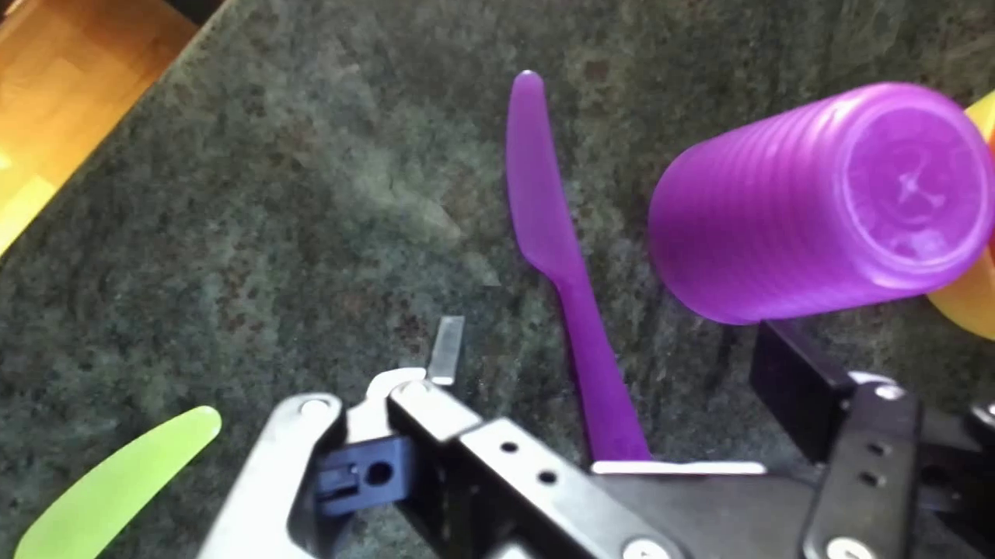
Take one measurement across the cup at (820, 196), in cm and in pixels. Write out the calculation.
Real size ≈ 5.9 cm
Opposite edges: (802, 105), (844, 308)
Size in the image = √((844 - 802)² + (308 - 105)²) = 207 px
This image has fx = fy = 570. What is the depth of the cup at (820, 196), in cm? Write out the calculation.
Distance = focal length × real size / size in the image = 570 × 5.9 / 207 = 16.2 cm
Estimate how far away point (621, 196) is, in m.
0.223
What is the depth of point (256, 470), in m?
0.092
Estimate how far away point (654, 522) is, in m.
0.082
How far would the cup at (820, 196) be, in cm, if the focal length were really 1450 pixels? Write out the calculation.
Distance = focal length × real size / size in the image = 1450 × 5.9 / 207 = 41.3 cm
